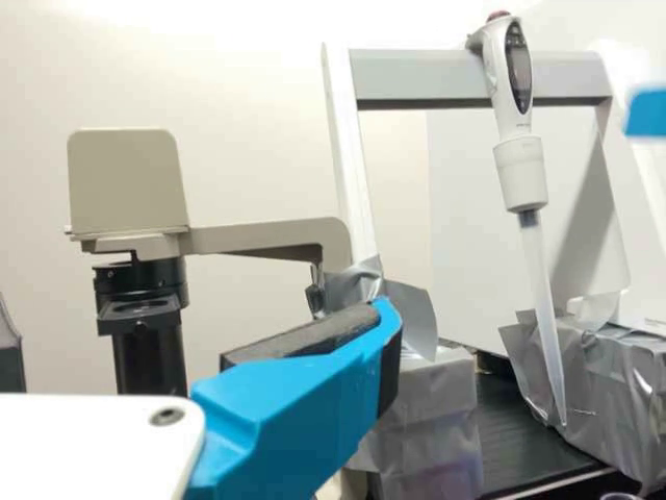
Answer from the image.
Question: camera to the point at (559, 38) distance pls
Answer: 50.6 centimeters

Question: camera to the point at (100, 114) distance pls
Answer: 96.8 centimeters

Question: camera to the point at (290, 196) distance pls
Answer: 106.4 centimeters

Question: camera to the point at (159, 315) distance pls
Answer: 25.6 centimeters

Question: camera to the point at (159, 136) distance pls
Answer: 30.5 centimeters

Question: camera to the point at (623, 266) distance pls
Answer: 45.3 centimeters

